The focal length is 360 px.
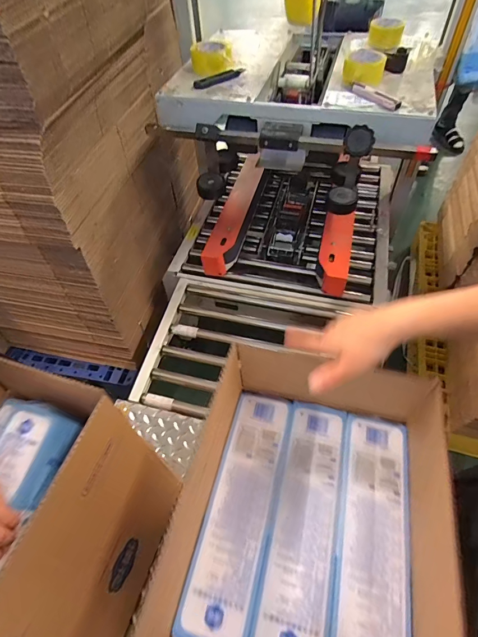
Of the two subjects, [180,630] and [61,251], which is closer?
[180,630]

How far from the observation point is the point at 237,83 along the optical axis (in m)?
0.93

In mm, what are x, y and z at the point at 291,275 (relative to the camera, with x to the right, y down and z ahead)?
(169, -140, 1149)

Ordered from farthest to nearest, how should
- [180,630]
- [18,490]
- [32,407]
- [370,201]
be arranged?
[370,201]
[32,407]
[18,490]
[180,630]

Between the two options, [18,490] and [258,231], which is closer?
[18,490]

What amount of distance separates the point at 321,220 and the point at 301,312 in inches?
16.47

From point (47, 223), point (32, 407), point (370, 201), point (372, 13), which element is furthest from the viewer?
point (370, 201)

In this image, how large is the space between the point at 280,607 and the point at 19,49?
91.5 cm

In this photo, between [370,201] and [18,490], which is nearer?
[18,490]

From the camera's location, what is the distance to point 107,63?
896 millimetres

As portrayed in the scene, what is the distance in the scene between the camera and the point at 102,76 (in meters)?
0.89

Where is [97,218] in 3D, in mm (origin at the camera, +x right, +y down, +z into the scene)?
(-393, -276, 988)

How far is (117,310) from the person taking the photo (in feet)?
3.78

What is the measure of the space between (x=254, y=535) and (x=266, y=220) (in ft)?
3.56

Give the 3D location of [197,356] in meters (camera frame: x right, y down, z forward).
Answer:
(-0.117, 0.108, 1.013)

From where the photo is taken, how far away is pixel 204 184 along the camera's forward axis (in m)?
0.93

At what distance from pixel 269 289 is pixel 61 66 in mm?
731

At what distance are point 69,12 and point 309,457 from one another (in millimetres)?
942

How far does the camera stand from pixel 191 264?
3.905 feet

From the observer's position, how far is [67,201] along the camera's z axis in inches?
33.53

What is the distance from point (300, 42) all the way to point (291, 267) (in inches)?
26.98

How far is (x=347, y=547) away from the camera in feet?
1.46

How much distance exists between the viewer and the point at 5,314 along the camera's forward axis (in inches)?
50.86
